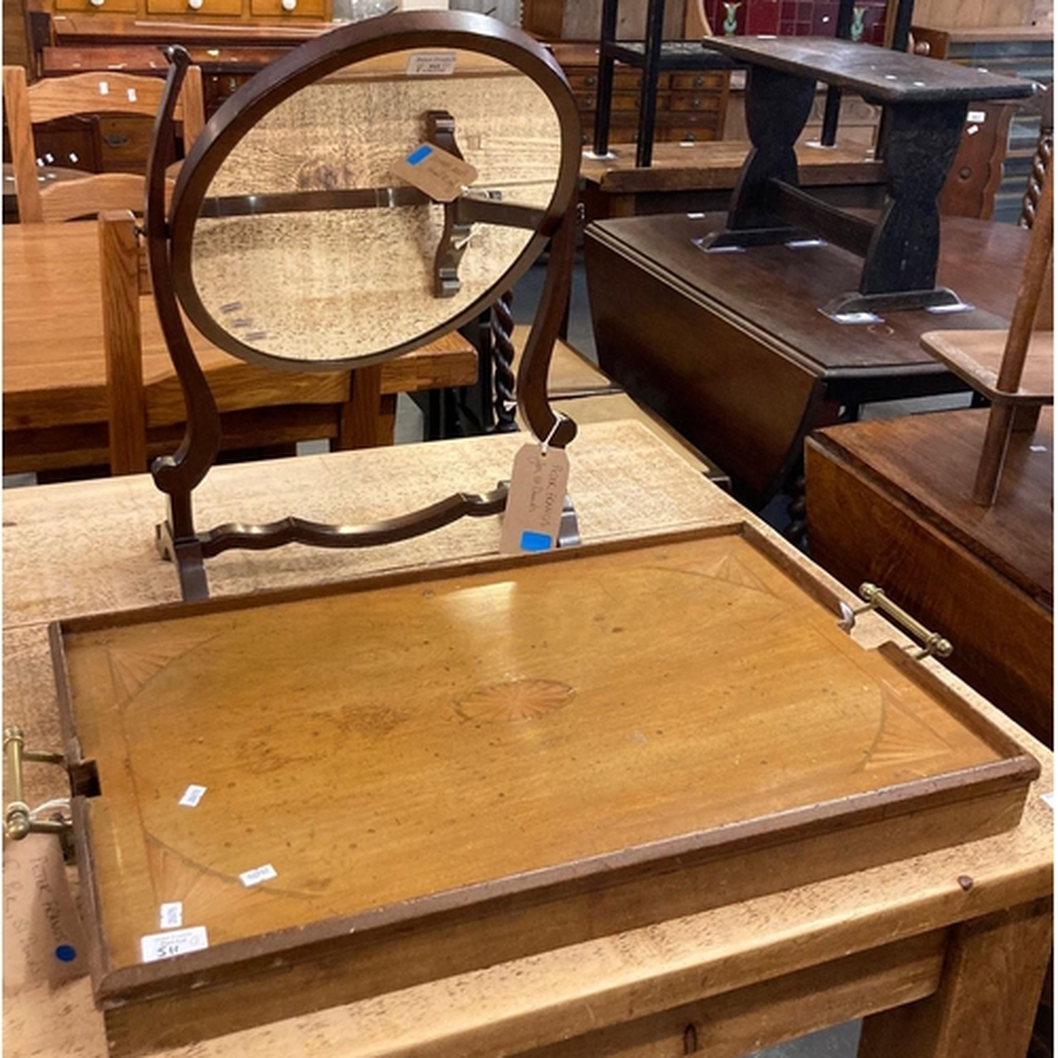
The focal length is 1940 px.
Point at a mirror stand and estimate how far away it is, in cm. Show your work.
Pixel: (447, 282)
Edges: (159, 549), (574, 108)
Apparent size = √((574 - 159)² + (549 - 108)²) = 606 px
Physical size ≈ 61.9 cm
Distance from the camera = focal length × physical size / apparent size = 1940 × 61.9 / 606 = 198.2 cm
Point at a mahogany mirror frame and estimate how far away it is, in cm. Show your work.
Pixel: (178, 278)
Edges: (199, 595), (462, 15)
Apparent size = √((462 - 199)² + (595 - 15)²) = 637 px
Physical size ≈ 60.6 cm
Distance from the camera = focal length × physical size / apparent size = 1940 × 60.6 / 637 = 184.6 cm
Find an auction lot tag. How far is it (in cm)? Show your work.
Pixel: (534, 500)
Edges: (523, 553), (546, 447)
Apparent size = √((546 - 523)² + (553 - 447)²) = 108 px
Physical size ≈ 11.2 cm
Distance from the camera = focal length × physical size / apparent size = 1940 × 11.2 / 108 = 201.2 cm
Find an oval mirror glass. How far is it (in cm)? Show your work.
Pixel: (367, 206)
Edges: (185, 303), (553, 113)
Apparent size = √((553 - 185)² + (303 - 113)²) = 414 px
Physical size ≈ 40.6 cm
Distance from the camera = focal length × physical size / apparent size = 1940 × 40.6 / 414 = 190.3 cm
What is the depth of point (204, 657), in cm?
173.2
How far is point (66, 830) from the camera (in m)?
1.557
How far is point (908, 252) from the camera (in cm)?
295.9
